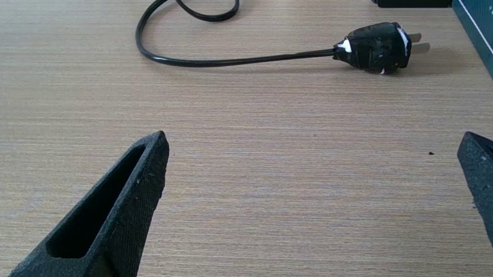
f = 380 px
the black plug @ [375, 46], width 0.038 metres
